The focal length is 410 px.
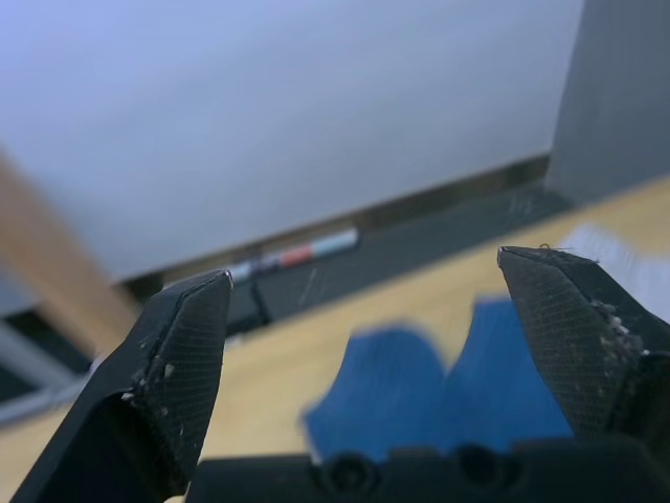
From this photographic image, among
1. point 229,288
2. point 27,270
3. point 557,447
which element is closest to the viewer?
point 557,447

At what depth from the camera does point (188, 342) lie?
0.077 m

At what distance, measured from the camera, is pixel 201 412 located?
8.0cm

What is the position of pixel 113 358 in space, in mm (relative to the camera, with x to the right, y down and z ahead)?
(-36, 18, 65)

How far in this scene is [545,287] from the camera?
0.273 ft

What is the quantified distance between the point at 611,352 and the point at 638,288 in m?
0.293

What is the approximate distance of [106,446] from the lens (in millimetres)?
60

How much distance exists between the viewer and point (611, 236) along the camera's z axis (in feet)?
1.100

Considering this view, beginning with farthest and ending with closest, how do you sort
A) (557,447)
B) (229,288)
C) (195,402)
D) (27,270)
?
(27,270) > (229,288) > (195,402) > (557,447)

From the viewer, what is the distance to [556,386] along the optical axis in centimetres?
8.2

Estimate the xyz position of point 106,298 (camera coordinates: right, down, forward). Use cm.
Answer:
(-18.6, 4.2, 32.8)

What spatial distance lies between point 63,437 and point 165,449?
0.016 metres

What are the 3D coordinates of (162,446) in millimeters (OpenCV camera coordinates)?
(-29, 33, 66)

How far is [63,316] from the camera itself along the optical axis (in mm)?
300

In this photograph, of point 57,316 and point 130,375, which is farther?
point 57,316

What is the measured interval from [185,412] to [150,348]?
0.049 ft

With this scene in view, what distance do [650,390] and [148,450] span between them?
0.080 m

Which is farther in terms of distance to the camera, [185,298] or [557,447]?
[185,298]

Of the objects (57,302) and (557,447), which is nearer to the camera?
(557,447)

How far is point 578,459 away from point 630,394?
0.068ft

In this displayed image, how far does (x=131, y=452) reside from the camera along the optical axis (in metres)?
0.063

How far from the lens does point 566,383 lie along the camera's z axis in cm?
7.7

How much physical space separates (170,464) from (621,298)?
8.2 centimetres
